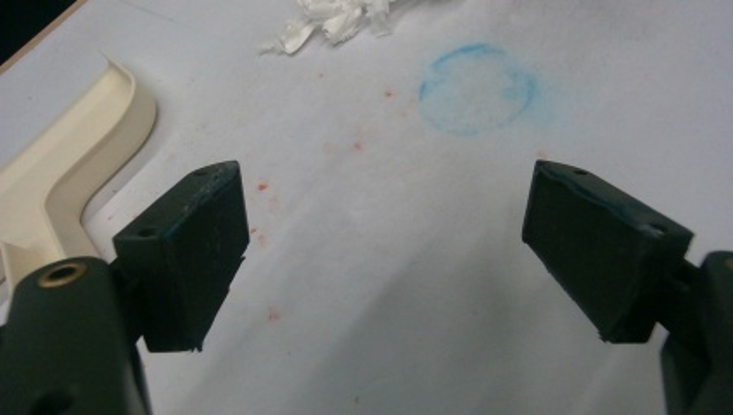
Depth reading at the surface at (151, 194) (mm)? A rough figure will do.
Answer:
~185mm
Depth reading at the surface at (268, 178) (mm)? A rough figure will do.
Answer:
~165mm
Depth reading at the surface at (211, 383) (mm)? A rough figure will do.
Answer:
~128mm
Depth reading at the surface at (310, 213) (mm)? A rough figure will do.
Answer:
~149mm
Depth reading at the surface at (123, 182) (mm)? A rough figure will do.
Answer:
~197mm
Depth reading at the surface at (341, 220) (mm)? A rough figure will do.
Answer:
~143mm
